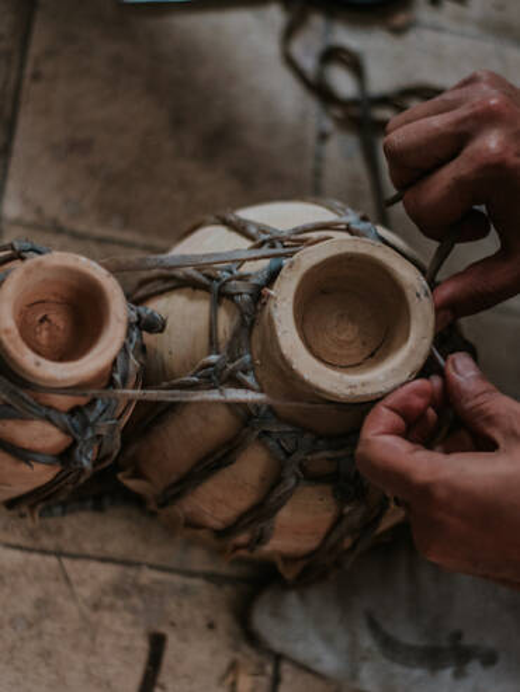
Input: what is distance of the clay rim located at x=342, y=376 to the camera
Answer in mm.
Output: Seen from the camera, the clay rim located at x=342, y=376 lies at a depth of 577 mm.
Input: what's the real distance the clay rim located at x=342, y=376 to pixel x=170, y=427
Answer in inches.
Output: The real-world distance between the clay rim located at x=342, y=376 and pixel x=170, y=427 is approximately 4.3 in.
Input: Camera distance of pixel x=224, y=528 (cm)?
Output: Pixel x=224, y=528 has a depth from the camera of 66.5 cm.
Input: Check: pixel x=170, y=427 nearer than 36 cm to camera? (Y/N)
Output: N
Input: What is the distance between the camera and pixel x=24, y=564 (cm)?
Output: From where the picture was taken, pixel x=24, y=564 is about 73.0 cm away.
